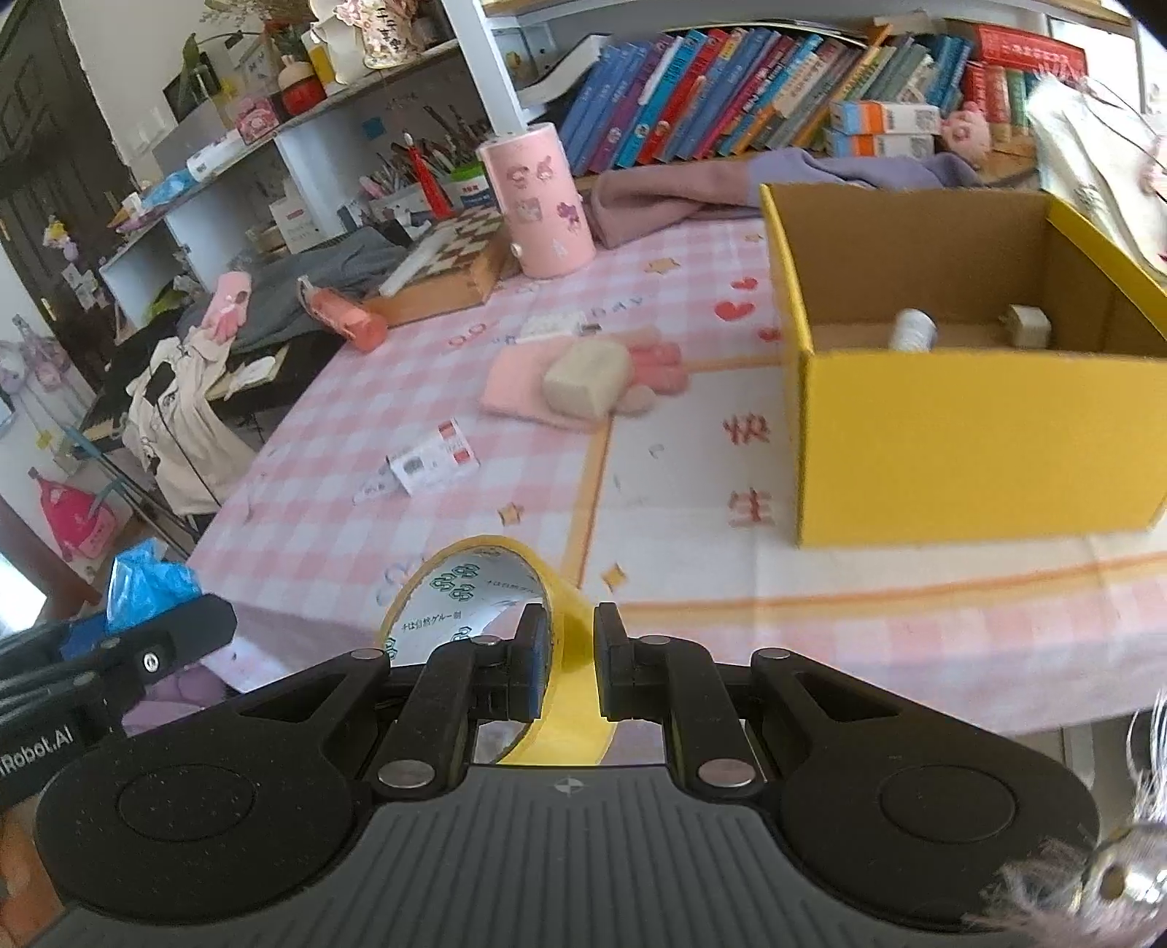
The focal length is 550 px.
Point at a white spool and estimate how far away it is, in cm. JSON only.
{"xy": [914, 330], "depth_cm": 29.1}
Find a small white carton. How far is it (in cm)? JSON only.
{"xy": [435, 460], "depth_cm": 36.6}
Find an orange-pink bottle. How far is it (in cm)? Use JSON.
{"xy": [347, 318], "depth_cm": 55.5}
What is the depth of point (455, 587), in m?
0.167
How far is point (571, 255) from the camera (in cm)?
54.7
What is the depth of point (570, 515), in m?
0.320
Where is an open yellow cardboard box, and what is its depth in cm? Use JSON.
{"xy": [971, 445], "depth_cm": 17.9}
